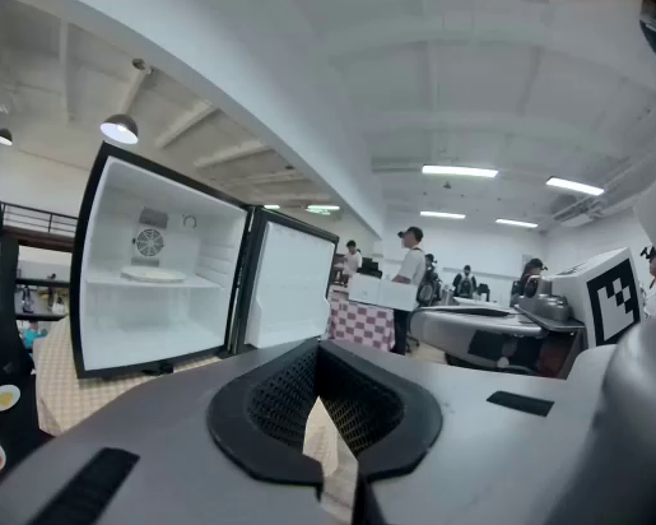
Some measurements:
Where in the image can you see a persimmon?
I can't find the persimmon in this picture.

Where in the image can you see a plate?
(153, 277)

